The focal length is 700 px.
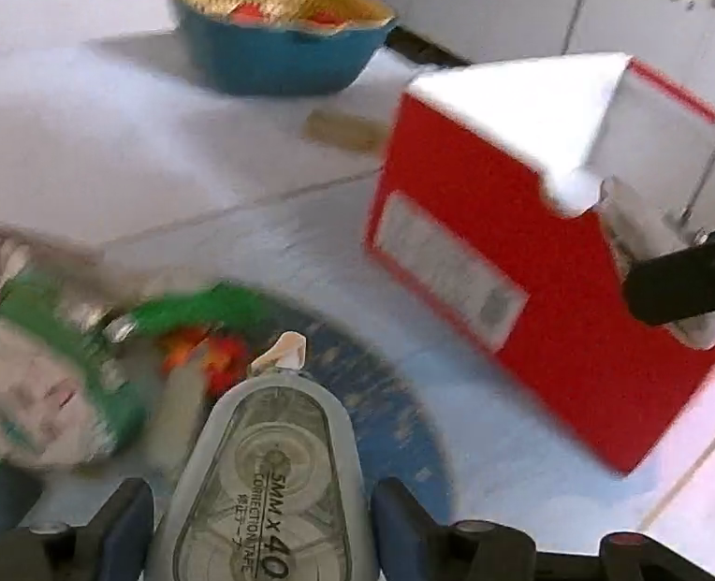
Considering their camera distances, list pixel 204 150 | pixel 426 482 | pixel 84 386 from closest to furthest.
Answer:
pixel 84 386, pixel 426 482, pixel 204 150

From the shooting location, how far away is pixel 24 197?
1.317ft

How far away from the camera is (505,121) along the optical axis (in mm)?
462

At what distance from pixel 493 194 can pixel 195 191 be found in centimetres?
19.8

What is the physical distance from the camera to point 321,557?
13.0 cm

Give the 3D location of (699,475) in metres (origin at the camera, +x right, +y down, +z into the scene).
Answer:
(0.194, 0.099, 0.349)

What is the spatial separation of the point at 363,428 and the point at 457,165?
14.2 cm

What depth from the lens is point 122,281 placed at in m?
0.325

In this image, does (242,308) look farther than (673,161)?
No

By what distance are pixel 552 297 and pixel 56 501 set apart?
24.7cm

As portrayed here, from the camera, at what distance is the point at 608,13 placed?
1970 millimetres

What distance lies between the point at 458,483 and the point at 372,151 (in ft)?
0.962

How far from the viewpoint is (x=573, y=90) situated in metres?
0.505

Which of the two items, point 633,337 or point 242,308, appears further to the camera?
point 242,308

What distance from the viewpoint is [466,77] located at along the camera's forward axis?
40.0cm

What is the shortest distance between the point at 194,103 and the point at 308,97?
0.326ft

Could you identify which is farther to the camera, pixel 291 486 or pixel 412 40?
pixel 412 40

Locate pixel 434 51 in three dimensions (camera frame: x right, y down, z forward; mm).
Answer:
(315, -921, 2599)

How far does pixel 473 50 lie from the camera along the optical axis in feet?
7.897

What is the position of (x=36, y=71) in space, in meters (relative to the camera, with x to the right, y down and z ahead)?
(-0.267, -0.191, 0.530)

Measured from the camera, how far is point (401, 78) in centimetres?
66.3

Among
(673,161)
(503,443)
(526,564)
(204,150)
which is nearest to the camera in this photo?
(526,564)

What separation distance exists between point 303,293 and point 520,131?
21.1 centimetres
